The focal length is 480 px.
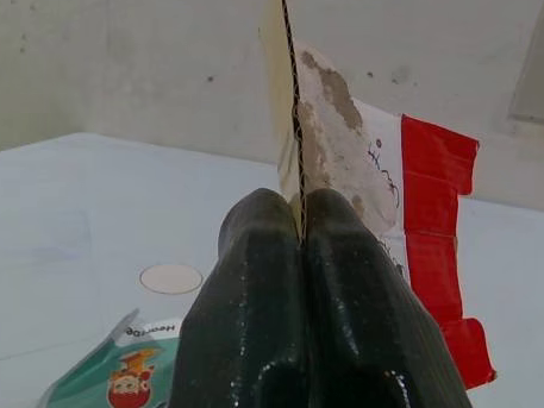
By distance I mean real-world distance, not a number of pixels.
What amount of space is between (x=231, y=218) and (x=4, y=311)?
29.8 centimetres

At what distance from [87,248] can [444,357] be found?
1.330 ft

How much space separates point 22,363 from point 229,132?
585 millimetres

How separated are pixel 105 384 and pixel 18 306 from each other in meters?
0.11

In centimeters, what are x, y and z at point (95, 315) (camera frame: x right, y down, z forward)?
(-12.1, 7.7, 33.0)

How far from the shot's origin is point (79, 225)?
0.47 metres

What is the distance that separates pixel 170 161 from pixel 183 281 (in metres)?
0.41

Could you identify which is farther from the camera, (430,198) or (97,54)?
(97,54)

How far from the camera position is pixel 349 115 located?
14.9 centimetres

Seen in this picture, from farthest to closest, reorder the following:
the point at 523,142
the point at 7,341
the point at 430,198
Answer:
1. the point at 523,142
2. the point at 7,341
3. the point at 430,198

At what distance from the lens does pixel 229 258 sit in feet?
0.23

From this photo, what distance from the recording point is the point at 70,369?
27.3 cm

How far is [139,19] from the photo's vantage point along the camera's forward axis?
2.623 ft

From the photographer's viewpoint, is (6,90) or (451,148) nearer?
(451,148)

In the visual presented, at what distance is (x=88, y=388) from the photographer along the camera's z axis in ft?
0.86

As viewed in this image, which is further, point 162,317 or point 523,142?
point 523,142

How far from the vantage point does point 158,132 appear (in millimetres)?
838

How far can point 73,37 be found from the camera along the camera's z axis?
82.2 cm

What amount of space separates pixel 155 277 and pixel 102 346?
101mm

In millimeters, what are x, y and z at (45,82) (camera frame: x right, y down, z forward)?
(-413, -222, 853)

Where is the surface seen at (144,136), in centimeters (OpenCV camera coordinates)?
(-22.6, -12.1, 84.4)

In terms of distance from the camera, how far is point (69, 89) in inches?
33.38

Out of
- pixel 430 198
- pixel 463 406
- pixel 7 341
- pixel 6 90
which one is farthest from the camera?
pixel 6 90
